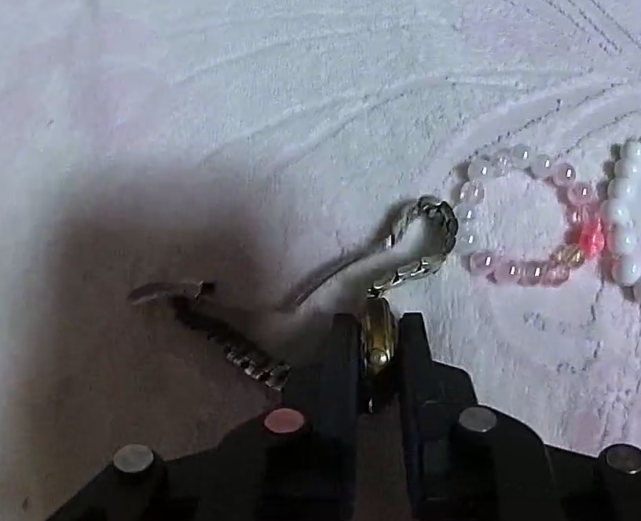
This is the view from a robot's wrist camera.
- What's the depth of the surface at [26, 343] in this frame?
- 141 mm
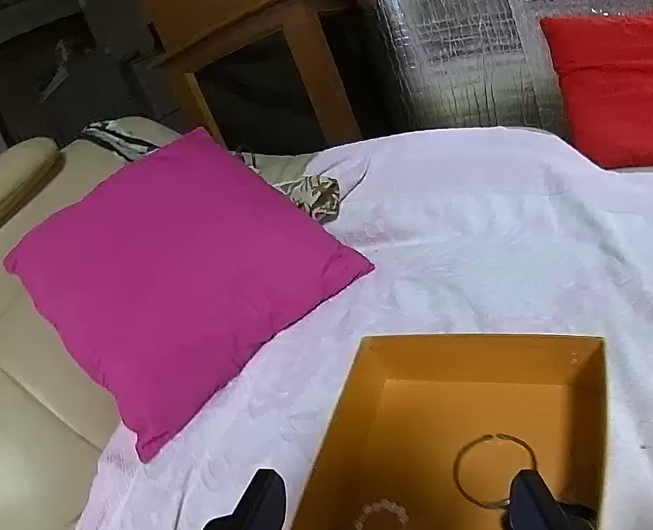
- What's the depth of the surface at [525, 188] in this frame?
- 575 mm
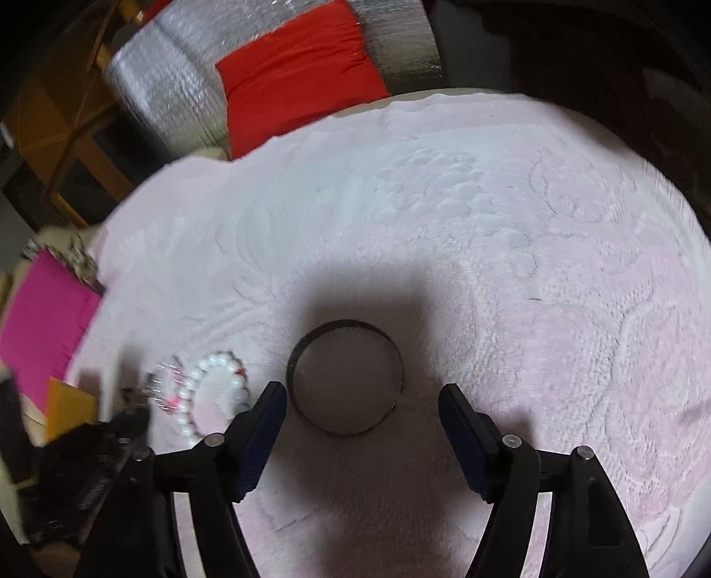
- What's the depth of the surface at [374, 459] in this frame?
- 114 mm
